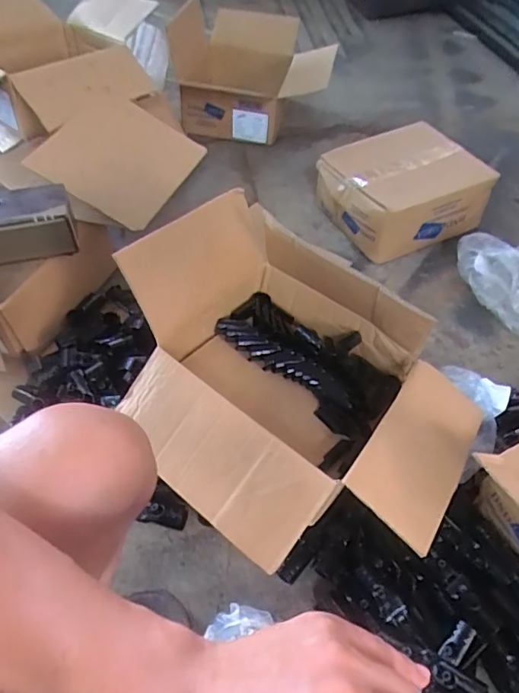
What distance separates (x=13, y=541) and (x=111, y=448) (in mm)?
94

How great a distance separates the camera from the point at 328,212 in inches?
48.22

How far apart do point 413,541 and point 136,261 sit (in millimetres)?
512

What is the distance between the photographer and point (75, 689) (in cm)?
23.0

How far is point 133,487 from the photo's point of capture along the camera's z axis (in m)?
0.361

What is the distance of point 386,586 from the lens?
26.48 inches

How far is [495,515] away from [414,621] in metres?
0.185

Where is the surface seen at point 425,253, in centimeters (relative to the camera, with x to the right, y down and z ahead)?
(40.1, -22.5, 118.9)

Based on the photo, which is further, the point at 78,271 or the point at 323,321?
the point at 78,271

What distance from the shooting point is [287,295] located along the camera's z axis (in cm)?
88.0

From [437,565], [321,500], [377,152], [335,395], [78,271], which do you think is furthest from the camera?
[377,152]

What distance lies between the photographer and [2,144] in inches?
57.15

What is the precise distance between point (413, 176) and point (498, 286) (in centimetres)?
33.1

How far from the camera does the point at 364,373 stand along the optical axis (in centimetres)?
84.3

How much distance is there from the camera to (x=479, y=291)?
1.037 meters

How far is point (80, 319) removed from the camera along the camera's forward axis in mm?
982

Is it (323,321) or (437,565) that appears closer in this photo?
(437,565)

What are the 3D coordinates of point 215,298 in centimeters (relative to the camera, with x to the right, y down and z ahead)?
(-7.2, -7.8, 81.2)

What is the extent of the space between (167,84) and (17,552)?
1614 millimetres

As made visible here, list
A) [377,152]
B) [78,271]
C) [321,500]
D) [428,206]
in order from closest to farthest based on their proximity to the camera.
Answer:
1. [321,500]
2. [78,271]
3. [428,206]
4. [377,152]

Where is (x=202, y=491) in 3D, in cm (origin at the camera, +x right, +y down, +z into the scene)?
(-7.3, 18.5, 63.0)

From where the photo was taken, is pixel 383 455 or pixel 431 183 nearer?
pixel 383 455

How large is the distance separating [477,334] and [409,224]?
0.295m
